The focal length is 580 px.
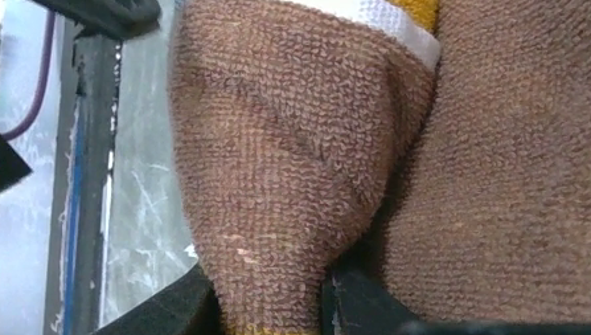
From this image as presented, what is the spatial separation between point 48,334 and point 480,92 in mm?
372

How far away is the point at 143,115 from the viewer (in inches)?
11.76

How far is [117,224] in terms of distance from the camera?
0.32 m

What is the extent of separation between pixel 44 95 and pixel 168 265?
28.6 cm

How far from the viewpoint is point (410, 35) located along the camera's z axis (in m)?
0.11

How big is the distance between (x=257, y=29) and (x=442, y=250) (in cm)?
5.5

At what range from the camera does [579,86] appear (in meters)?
0.10

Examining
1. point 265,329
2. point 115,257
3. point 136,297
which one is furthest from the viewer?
point 115,257

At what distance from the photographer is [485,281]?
0.10 meters

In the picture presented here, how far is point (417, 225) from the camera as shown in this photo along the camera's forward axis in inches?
4.64

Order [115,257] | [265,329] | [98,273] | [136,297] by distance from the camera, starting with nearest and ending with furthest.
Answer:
[265,329]
[136,297]
[115,257]
[98,273]

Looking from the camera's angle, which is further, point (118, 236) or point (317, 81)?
point (118, 236)

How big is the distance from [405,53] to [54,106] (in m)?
0.40

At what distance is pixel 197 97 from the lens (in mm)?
112

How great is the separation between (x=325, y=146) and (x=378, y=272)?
0.114ft

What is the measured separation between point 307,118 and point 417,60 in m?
0.03

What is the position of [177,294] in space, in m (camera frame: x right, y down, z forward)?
(-0.020, 0.022, 0.098)

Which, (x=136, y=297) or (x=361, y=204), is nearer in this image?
(x=361, y=204)

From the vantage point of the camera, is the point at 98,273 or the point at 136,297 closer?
the point at 136,297

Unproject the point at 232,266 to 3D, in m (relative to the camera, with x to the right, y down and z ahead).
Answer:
(-0.011, 0.017, 0.101)

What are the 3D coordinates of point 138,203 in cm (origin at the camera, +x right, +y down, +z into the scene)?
(-8.0, 1.8, 29.3)

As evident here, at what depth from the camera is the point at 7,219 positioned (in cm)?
58.4

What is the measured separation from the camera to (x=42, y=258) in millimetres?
436
